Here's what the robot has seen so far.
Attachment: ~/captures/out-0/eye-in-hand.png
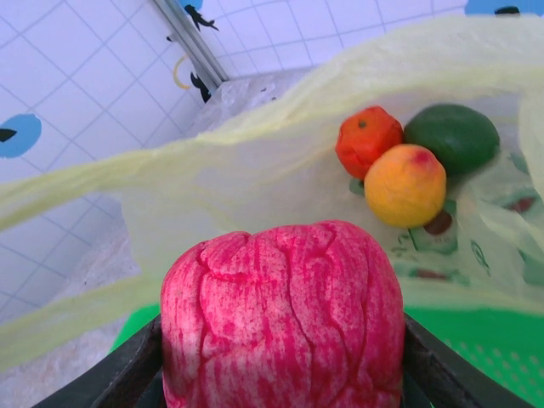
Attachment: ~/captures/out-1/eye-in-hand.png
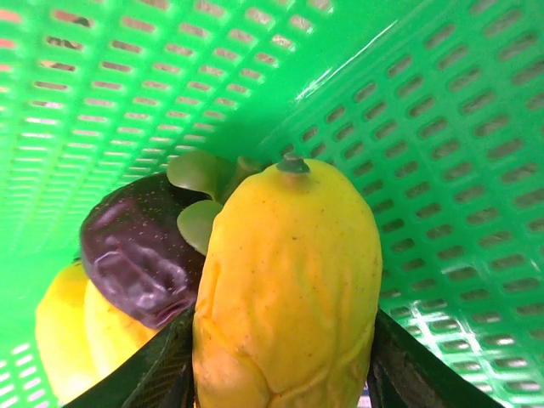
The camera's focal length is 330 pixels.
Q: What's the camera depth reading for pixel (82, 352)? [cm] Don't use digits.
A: Seventeen centimetres.
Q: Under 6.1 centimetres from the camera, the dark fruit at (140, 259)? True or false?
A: False.
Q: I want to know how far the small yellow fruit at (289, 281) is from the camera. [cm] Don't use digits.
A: Seven centimetres.
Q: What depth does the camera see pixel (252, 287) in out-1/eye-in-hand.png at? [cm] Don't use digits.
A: Seven centimetres.
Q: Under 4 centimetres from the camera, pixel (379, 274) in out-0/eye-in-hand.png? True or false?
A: False.
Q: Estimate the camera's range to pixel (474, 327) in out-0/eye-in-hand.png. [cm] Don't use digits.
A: Sixteen centimetres.
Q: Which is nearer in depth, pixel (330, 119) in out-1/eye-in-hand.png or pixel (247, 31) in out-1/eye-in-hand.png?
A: Pixel (247, 31) in out-1/eye-in-hand.png.
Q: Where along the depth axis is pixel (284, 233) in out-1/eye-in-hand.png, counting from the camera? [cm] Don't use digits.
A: Eight centimetres.
